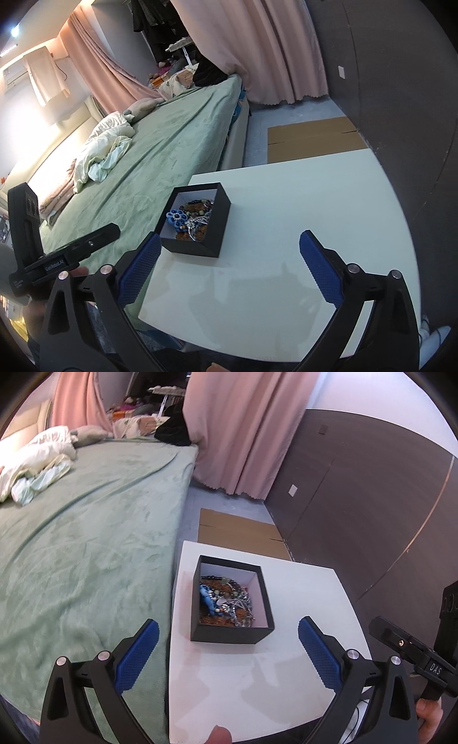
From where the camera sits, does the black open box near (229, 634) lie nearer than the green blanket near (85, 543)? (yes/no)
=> yes
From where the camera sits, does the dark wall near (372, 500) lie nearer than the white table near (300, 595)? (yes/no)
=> no
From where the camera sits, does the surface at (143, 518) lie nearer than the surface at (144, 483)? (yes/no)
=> yes
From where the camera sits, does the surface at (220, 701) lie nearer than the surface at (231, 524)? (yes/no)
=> yes
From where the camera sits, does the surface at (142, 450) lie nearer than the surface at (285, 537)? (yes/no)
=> yes
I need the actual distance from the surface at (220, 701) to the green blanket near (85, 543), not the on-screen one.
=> 14.8 inches
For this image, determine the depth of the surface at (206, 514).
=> 52.6 inches
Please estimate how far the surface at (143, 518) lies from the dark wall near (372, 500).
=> 38.5 inches
